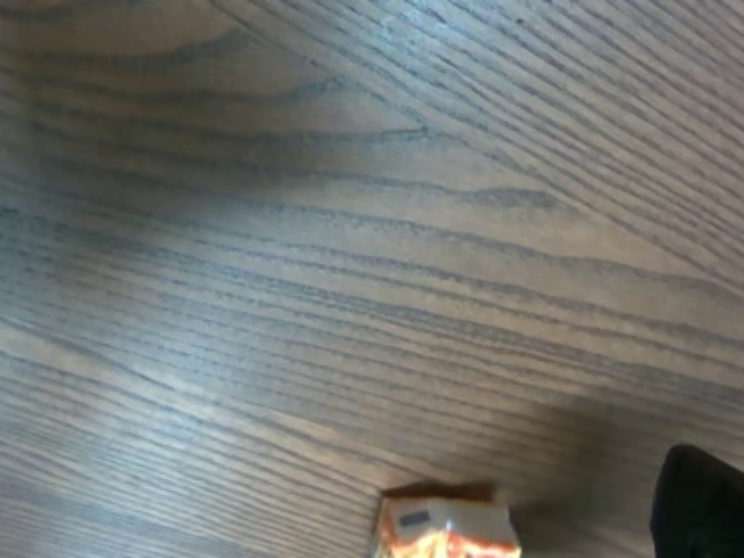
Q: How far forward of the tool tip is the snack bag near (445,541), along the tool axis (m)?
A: 0.109 m.
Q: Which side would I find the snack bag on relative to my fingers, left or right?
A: Right.
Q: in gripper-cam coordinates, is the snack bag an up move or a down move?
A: Down.
